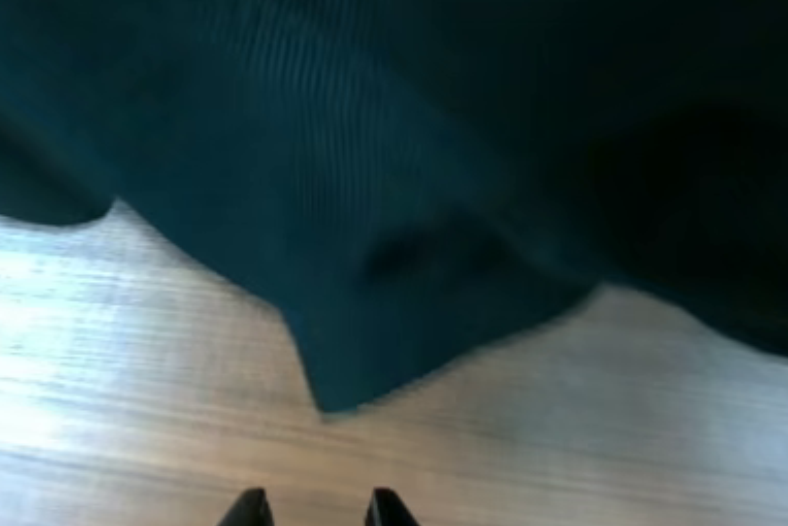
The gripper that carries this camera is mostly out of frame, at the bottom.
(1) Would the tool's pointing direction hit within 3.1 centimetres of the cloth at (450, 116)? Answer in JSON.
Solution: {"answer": false}
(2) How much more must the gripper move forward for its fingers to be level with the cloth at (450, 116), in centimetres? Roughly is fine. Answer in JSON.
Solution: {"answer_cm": 8}
